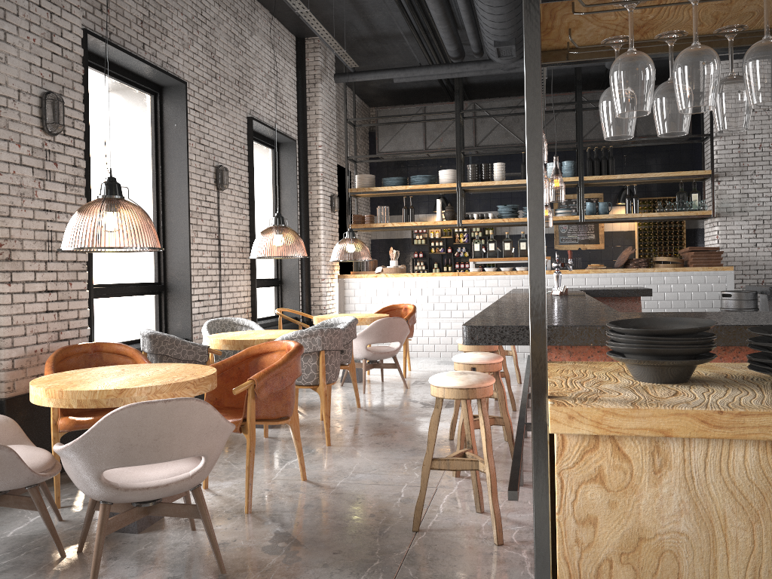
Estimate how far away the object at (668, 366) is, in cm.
167.6
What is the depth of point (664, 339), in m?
1.640
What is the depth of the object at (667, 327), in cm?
167.6
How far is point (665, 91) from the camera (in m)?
1.750
